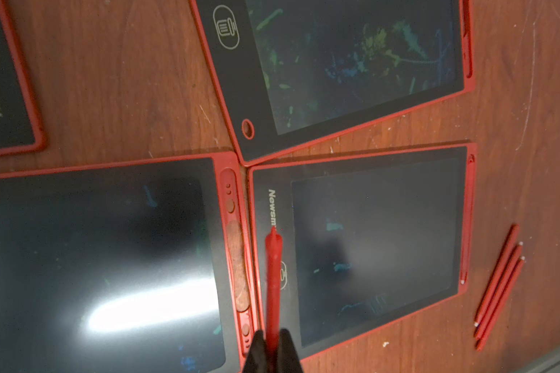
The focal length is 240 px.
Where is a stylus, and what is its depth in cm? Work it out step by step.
Position in the image: (513, 235)
Endpoints: (476, 326), (517, 224)
Size in pixels = √((517 − 476)² + (326 − 224)²) = 110 px
Real size ≈ 11.6 cm
Distance = focal length × real size ÷ size in pixels = 240 × 11.6 ÷ 110 = 25.3 cm
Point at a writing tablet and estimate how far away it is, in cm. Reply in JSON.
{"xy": [84, 305], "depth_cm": 13.1}
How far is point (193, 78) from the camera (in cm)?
13.6
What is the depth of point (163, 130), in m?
0.13
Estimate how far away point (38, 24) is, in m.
0.11
